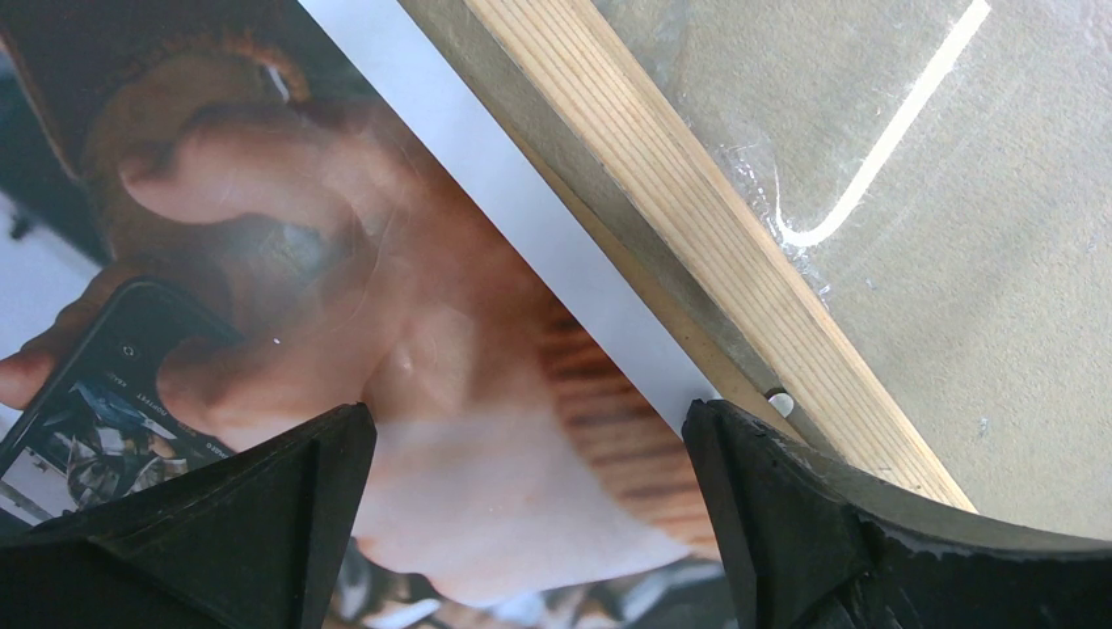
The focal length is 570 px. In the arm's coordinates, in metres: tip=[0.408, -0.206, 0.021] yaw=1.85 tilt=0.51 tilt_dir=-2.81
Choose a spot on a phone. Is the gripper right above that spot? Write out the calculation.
Phone: pixel (95, 444)
Going straight down, the gripper lands at: (537, 402)
Error right in the image ≈ -0.127 m
Error up in the image ≈ -0.016 m
Image right, in the arm's axes = (cos(yaw), sin(yaw)) = (cos(1.85), sin(1.85)) = (-0.276, 0.961)
Image up, in the arm's axes = (-sin(yaw), cos(yaw)) = (-0.961, -0.276)
Move = error right × image right + error up × image up = -0.127 × (-0.276, 0.961) + (-0.016) × (-0.961, -0.276) = (0.050, -0.118) m
New position = tip + move = (0.408, -0.206) + (0.050, -0.118) = (0.458, -0.324) m
Distance to move = √(0.050² + (-0.118)²) = 0.128 m
Lined up (within 0.02 m)? 0.128 ≥ 0.02, so no
